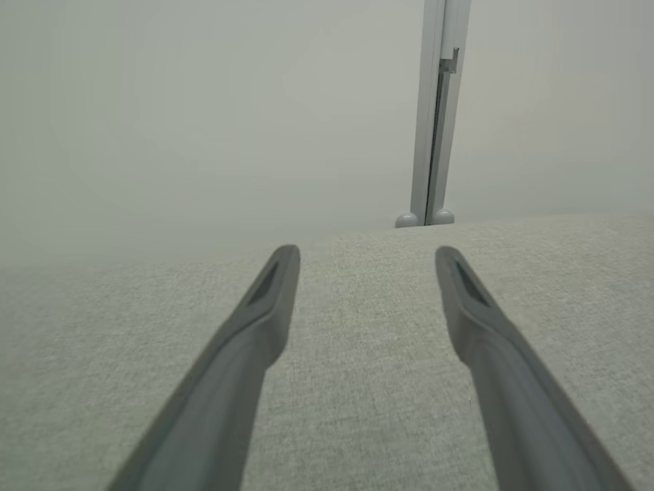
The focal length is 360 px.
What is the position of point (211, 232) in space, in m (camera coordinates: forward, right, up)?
(0.613, -0.185, 0.022)

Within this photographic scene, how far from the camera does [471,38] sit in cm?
48.7

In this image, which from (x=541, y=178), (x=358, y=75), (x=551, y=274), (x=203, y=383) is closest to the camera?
(x=203, y=383)

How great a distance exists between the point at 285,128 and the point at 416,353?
0.439 metres

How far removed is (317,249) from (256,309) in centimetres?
21.0

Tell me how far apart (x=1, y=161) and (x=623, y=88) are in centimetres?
97.1

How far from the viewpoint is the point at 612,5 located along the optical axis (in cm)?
46.5

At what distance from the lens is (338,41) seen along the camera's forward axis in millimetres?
480

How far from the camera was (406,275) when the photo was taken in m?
0.242

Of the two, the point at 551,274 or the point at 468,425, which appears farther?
the point at 551,274

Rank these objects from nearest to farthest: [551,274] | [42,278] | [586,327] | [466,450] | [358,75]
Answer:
[466,450]
[586,327]
[551,274]
[42,278]
[358,75]

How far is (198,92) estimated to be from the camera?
1.658 ft

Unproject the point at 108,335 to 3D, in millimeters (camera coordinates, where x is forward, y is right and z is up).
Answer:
(216, -121, -50)

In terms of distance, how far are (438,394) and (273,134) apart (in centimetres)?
46.7

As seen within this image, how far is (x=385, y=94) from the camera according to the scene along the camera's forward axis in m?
0.519

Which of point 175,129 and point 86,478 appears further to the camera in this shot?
point 175,129

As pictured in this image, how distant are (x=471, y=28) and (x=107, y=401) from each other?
22.89 inches

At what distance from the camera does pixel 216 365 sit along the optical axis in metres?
0.071

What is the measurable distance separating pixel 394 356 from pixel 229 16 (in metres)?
0.477

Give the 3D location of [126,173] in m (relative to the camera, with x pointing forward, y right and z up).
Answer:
(0.557, -0.290, 0.106)

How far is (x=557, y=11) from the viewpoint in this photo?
0.469 meters

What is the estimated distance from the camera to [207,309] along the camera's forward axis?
0.228 m

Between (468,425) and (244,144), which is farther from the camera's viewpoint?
(244,144)
